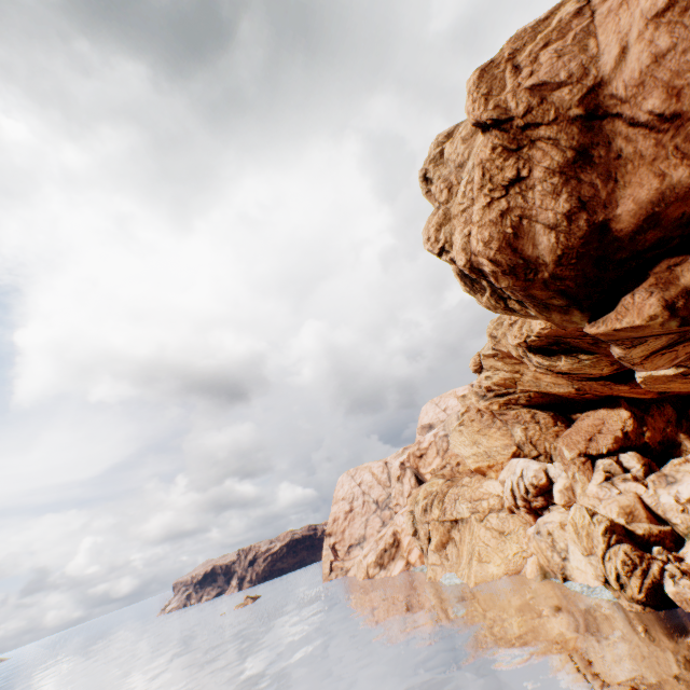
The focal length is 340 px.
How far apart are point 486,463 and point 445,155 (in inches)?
2239

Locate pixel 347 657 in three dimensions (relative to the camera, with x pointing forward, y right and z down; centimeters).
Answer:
(4181, 33, 3783)

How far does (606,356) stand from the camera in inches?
1330

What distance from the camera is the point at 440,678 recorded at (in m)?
30.4

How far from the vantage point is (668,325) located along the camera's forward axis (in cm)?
1389

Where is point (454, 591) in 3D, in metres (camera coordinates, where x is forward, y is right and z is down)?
(51.28, 16.27, 36.62)

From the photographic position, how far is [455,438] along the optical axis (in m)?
72.9

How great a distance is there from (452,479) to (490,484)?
11079 millimetres

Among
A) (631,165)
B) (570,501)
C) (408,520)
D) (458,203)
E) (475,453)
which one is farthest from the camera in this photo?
(408,520)

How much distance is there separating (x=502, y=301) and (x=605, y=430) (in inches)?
1321

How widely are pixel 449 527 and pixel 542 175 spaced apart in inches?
2564

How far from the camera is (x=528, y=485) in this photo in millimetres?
51531

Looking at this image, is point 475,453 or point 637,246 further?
point 475,453

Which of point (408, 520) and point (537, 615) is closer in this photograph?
point (537, 615)

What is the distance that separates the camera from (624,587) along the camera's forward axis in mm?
30281

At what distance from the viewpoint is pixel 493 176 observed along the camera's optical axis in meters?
16.6

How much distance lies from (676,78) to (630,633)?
37.3 metres

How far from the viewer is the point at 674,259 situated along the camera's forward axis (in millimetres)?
13352

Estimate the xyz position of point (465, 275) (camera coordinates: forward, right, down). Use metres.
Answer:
(24.05, 8.38, -4.85)

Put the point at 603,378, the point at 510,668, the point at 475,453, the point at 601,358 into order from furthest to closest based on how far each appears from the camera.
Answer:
1. the point at 475,453
2. the point at 603,378
3. the point at 601,358
4. the point at 510,668

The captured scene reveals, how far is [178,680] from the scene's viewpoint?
55781 millimetres

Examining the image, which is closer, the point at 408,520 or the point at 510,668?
the point at 510,668

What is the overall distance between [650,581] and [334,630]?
143ft
